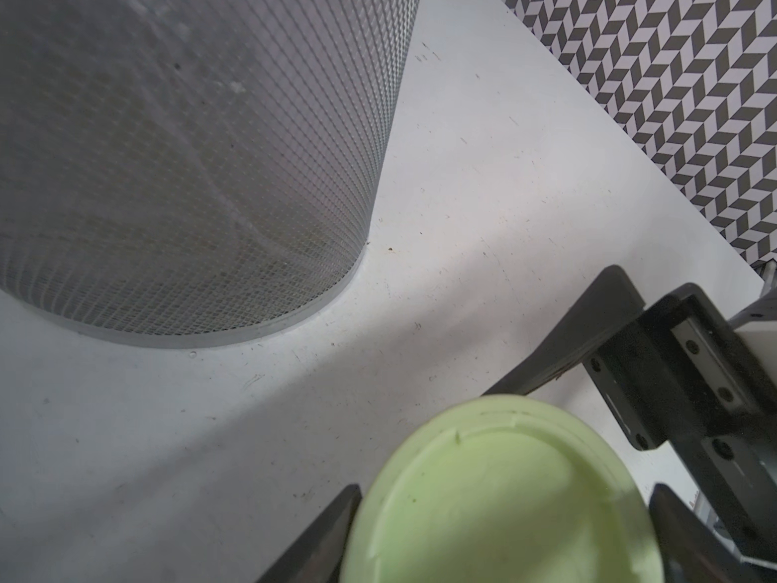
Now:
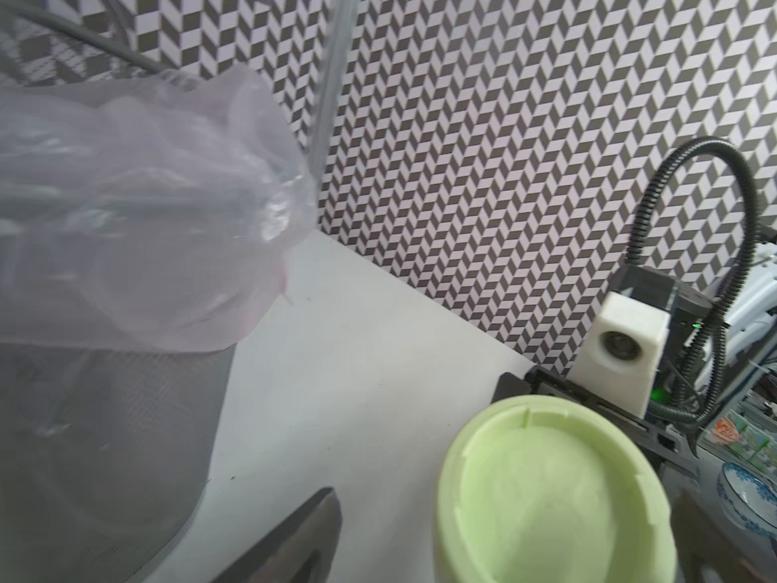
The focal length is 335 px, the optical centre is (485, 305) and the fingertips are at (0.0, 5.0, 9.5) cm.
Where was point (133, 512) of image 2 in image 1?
[291, 234]
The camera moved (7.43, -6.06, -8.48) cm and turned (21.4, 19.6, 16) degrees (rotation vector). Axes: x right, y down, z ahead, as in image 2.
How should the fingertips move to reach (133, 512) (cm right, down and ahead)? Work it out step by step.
In image 1: (291, 234)
Lens distortion: small, but non-square pixels can throw off triangulation
Estimated depth ≈ 18.8 cm
Right of the camera ≈ -20.0 cm
Down from the camera ≈ 10.9 cm
From the fingertips = (right, down, depth) - fingertips = (-20.0, 10.9, 18.8) - (0.0, 5.0, 9.5) = (-20.0, 5.9, 9.3) cm
Between the fingers? no
